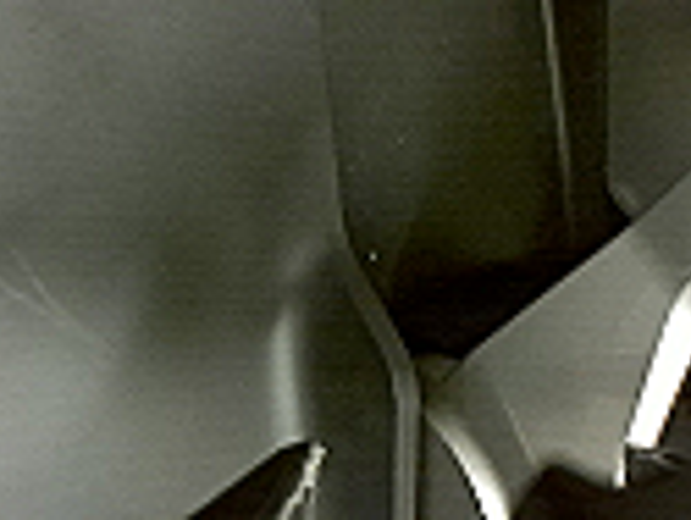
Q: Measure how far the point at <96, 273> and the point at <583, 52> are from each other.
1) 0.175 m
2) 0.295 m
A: 2)
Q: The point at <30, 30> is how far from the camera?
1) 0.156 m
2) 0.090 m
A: 1)
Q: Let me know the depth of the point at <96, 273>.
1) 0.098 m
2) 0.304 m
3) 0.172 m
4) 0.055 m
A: 3)
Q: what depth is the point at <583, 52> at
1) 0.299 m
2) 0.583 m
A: 1)
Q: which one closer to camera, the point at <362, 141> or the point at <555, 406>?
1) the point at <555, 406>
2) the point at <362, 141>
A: 1)
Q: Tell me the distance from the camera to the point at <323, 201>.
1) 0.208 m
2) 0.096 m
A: 1)
